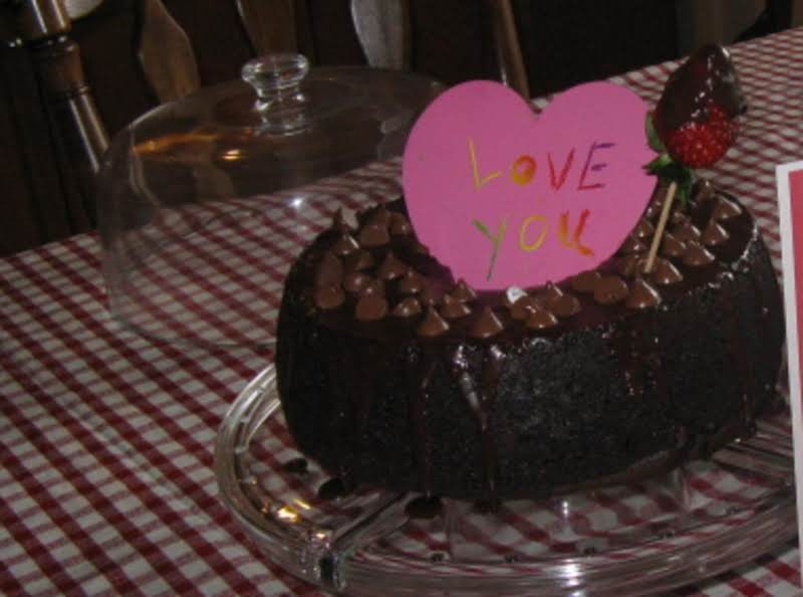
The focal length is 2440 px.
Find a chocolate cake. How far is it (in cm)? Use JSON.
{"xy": [529, 356], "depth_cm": 117.4}
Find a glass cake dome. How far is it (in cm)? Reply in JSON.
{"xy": [243, 190], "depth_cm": 158.8}
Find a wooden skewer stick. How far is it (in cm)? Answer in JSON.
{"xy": [660, 227], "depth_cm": 117.5}
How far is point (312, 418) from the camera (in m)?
1.243
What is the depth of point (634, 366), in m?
1.182
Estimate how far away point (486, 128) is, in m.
1.237
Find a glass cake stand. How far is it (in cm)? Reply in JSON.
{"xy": [512, 531], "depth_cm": 117.7}
